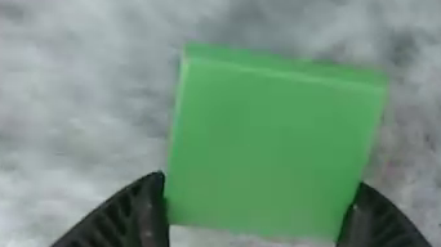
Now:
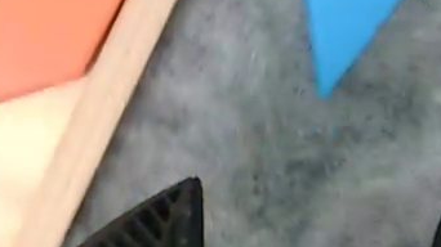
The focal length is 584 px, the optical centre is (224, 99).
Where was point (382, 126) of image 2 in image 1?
[297, 10]
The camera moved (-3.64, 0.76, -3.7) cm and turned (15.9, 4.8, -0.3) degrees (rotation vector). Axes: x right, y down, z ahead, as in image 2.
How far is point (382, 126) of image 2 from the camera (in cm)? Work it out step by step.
In image 1: (297, 10)
Lens distortion: small
Corrected for the turn = (297, 10) rotated by (-15.9, -4.8, 0.3) degrees = (247, 174)
Parallax in x = 247 − 382 = -135 px
Pixels from centre = 247 − 224 = 23 px
Depth = (focal length × move right − pixels from centre × move ahead) / parallax = (584 × (-3.64) − 23 × (-3.7)) / (-135) = (-2125.76 − (-85.1)) / (-135) = -2040.66 / (-135) = 15.1 cm
